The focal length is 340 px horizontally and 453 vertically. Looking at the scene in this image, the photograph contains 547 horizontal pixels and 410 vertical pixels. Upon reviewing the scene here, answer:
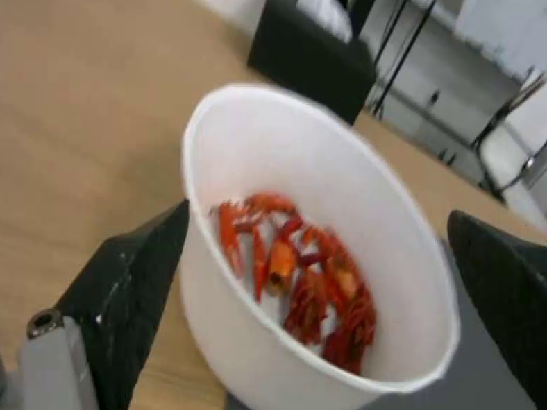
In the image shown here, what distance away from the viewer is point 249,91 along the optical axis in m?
0.307

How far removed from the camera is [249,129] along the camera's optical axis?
0.318 metres

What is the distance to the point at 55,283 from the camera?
0.803ft

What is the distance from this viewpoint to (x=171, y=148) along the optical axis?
14.82 inches

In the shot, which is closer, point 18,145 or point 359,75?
point 18,145

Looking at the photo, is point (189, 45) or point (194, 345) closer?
point (194, 345)

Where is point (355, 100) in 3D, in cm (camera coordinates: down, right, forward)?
(-12.9, 13.6, 56.0)

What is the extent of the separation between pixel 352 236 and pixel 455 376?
17.3 centimetres

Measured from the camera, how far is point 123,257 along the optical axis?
91 millimetres

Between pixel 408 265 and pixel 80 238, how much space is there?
0.919ft

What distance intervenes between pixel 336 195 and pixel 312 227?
0.036m

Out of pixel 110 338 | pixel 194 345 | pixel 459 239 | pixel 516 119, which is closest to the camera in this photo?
pixel 110 338

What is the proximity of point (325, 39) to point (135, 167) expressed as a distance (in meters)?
0.334

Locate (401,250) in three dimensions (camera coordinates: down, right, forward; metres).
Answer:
(0.033, 0.122, 0.315)

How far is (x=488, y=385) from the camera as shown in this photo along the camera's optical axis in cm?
38.0

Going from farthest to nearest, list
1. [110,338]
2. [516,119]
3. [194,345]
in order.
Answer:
[516,119] > [194,345] > [110,338]

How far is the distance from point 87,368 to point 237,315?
116mm

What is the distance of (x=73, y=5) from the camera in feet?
1.493

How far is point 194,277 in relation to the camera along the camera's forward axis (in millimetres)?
220

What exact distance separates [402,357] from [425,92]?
3.031m

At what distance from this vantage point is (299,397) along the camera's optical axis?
0.204m

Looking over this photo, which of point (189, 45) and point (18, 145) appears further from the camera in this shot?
point (189, 45)

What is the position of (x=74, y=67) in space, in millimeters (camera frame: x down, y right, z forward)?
(-113, -219, 386)
